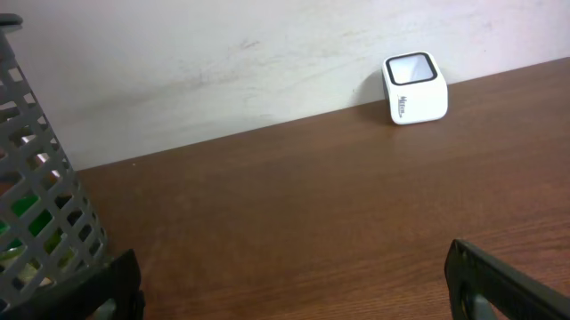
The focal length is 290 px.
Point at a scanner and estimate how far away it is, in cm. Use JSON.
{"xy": [416, 89], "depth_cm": 46.8}
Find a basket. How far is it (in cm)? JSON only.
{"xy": [40, 204], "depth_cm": 25.2}
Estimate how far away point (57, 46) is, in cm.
53.7
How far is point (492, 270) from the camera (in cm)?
6.8
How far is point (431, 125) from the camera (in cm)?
47.3
